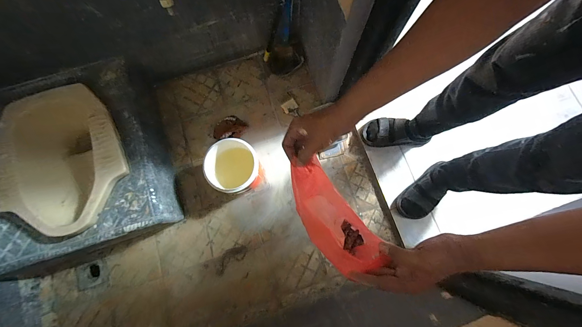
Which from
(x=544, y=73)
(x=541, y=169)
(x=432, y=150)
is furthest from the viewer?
(x=432, y=150)

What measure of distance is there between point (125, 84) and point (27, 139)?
1.106ft

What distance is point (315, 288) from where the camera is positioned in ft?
2.972

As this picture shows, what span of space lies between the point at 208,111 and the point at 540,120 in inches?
57.04

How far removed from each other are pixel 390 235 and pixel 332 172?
330mm

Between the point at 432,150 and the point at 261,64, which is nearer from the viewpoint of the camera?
the point at 261,64

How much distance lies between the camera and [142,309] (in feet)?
2.977

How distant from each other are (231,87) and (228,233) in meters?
0.614

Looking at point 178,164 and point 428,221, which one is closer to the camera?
point 428,221

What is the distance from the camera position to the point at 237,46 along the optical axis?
103.5 centimetres

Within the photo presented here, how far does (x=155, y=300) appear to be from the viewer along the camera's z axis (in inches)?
35.98

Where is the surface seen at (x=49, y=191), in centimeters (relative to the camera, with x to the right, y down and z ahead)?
(-77.2, 8.9, 79.5)

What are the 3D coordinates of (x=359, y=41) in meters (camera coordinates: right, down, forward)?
(0.181, -0.323, 0.657)

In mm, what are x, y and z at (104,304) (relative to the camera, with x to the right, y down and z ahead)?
(-673, 512, 900)

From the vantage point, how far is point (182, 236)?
3.152 ft

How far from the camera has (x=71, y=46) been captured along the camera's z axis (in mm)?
801

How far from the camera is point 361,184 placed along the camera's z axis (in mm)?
1008

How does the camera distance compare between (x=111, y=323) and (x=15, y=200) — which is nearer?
(x=15, y=200)

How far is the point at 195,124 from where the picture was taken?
1059 millimetres

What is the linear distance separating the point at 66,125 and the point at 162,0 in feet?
1.785

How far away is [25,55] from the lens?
0.766 metres

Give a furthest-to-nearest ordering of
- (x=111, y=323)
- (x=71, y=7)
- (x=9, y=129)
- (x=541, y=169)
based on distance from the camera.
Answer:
(x=111, y=323)
(x=9, y=129)
(x=71, y=7)
(x=541, y=169)

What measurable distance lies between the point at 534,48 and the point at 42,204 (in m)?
1.304
